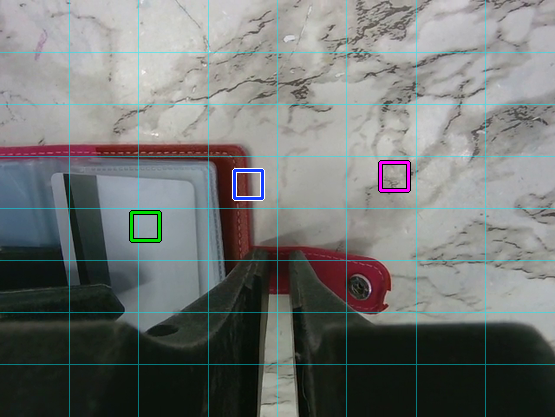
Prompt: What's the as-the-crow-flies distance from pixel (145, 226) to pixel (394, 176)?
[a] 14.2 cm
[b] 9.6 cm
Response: [b]

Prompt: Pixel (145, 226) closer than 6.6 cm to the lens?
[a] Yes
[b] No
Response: [b]

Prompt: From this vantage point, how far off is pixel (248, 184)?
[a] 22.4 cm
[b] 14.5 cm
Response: [b]

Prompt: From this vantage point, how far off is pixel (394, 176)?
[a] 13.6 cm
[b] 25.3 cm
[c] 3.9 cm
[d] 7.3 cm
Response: [a]

